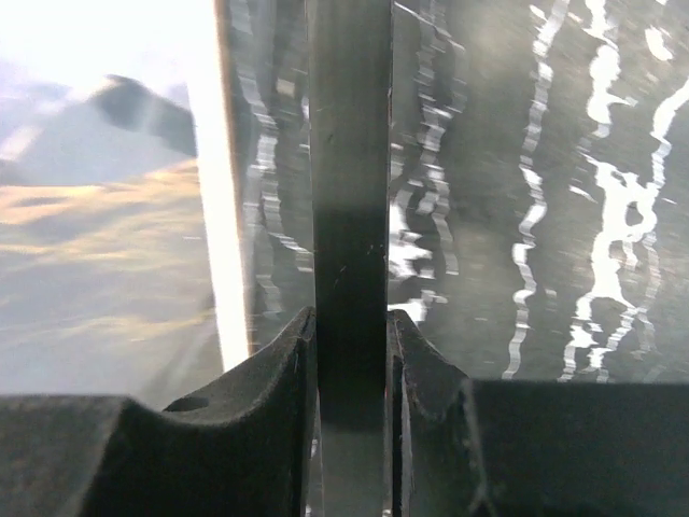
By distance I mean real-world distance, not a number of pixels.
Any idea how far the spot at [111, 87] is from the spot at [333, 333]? 0.208m
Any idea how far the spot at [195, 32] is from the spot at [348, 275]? 0.173m
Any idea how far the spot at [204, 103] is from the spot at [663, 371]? 0.263m
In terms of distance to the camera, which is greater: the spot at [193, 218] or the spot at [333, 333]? the spot at [193, 218]
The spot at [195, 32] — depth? 0.232m
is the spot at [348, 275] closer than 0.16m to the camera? yes
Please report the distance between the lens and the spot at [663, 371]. 0.213m
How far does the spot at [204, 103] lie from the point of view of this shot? 0.243m
